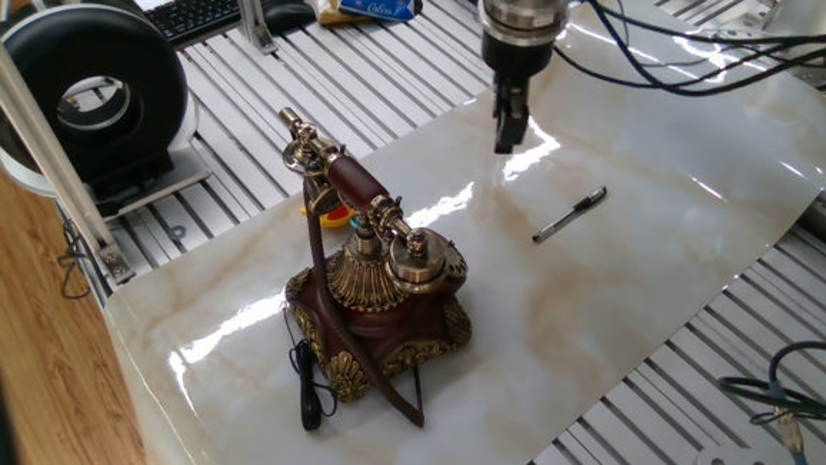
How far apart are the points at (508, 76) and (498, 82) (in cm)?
2.7
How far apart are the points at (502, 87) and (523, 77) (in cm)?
3.8
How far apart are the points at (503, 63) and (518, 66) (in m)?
0.015
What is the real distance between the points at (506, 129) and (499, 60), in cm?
7.2
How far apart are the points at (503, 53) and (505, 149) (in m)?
0.131
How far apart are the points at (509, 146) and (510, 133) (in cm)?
3.4
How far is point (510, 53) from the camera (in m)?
0.645
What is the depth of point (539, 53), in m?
0.649
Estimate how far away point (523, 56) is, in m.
0.647
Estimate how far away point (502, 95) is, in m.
0.704
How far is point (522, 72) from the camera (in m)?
0.663
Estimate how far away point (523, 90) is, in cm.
68.0
